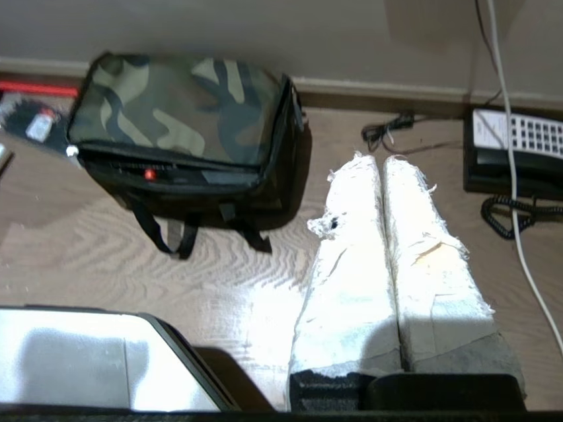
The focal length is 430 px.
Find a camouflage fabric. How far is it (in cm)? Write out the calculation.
Pixel: (184, 104)
Edges: (83, 93), (274, 117)
Size in the image = sqrt((274 - 83)^2 + (117 - 93)^2) = 193 px
Real size ≈ 30.4 cm
Distance from the camera = focal length * real size / size in the image = 430 * 30.4 / 193 = 67.7 cm
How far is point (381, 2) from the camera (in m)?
0.629
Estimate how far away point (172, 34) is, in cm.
72.5
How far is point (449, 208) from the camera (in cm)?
79.8
